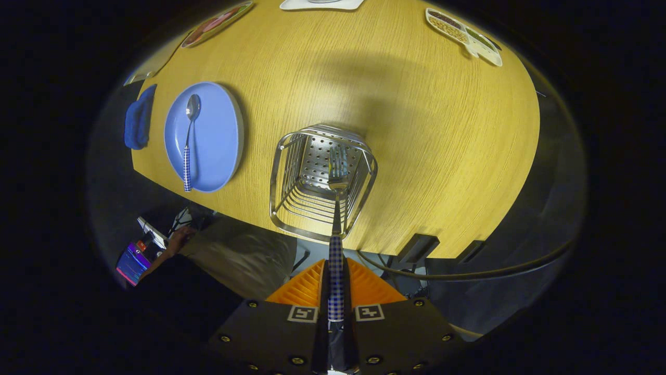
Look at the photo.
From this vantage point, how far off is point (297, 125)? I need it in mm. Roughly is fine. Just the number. 201
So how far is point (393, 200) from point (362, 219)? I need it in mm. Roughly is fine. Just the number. 62
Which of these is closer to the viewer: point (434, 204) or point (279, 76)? point (279, 76)
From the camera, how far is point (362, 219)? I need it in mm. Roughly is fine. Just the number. 274
